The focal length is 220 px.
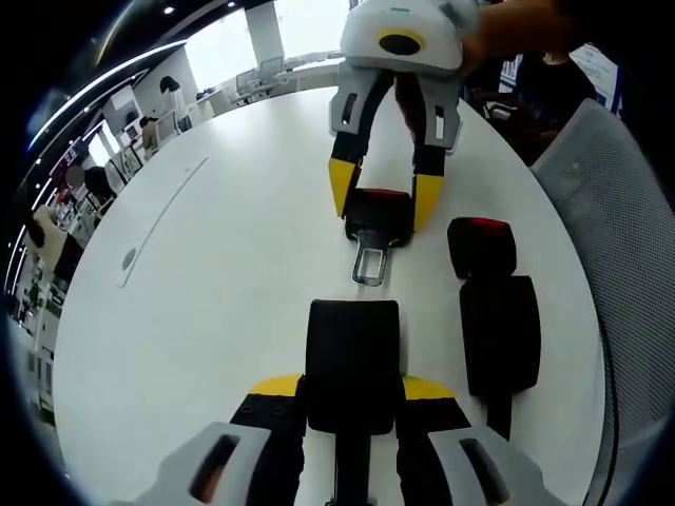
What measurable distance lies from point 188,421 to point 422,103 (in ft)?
1.020

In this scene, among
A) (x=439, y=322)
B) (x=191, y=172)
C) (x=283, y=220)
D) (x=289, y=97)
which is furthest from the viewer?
(x=289, y=97)

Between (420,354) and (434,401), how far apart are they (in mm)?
59

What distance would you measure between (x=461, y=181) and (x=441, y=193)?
39mm

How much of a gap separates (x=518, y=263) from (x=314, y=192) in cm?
21.1

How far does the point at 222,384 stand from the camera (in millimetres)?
130

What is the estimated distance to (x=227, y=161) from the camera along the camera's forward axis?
0.301 metres

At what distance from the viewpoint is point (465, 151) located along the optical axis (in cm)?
25.4

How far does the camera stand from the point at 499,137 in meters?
0.290

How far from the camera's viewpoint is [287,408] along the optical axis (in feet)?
0.234

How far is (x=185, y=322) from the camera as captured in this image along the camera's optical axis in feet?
0.518

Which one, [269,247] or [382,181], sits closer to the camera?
[269,247]

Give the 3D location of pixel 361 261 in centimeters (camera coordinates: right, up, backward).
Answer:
(1.1, 0.4, -17.0)

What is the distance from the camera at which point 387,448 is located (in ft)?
0.334

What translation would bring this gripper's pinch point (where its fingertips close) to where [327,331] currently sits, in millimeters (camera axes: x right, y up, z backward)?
(-13, 26, 5)

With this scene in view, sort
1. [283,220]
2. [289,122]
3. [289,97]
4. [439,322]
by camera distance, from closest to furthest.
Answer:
[439,322] < [283,220] < [289,122] < [289,97]

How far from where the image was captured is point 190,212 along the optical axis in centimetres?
24.0

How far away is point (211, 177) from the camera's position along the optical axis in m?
0.281

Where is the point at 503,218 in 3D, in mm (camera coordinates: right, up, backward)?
(160, 50, -184)

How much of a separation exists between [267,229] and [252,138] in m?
0.266

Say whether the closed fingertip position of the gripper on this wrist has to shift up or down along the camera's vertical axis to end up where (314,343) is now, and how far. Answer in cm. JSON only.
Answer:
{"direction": "up", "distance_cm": 2.0}

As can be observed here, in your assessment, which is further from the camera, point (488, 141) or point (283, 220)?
point (488, 141)

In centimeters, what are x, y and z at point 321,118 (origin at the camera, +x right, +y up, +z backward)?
(-4.9, 27.9, -35.1)

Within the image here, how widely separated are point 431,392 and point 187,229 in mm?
292

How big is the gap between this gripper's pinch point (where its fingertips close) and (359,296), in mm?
57

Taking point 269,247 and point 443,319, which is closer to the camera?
point 443,319

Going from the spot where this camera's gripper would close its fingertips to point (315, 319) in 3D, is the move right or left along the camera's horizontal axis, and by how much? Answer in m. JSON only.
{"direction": "left", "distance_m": 0.020}
